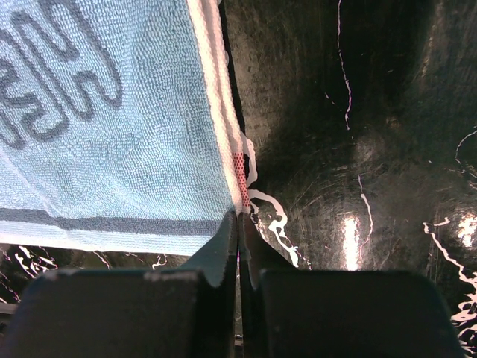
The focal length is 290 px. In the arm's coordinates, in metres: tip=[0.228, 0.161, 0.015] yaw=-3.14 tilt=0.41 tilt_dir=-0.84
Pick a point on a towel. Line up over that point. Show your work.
Towel: at (121, 153)
Spot straight below the gripper: (239, 216)
Error right in the image: about -0.058 m
Error up in the image: about 0.032 m
Image right, in the arm's axes = (cos(yaw), sin(yaw)) = (cos(-3.14), sin(-3.14)) = (-1.000, -0.002)
Image up, in the arm's axes = (-sin(yaw), cos(yaw)) = (0.002, -1.000)
Move = error right * image right + error up * image up = -0.058 * (-1.000, -0.002) + 0.032 * (0.002, -1.000) = (0.058, -0.032) m
Goal = tip + move = (0.228, 0.161) + (0.058, -0.032) = (0.286, 0.129) m
Length of the move = sqrt(0.058^2 + (-0.032)^2) = 0.066 m
Lined up before the move (within 0.02 m)? 0.066 >= 0.02, so no
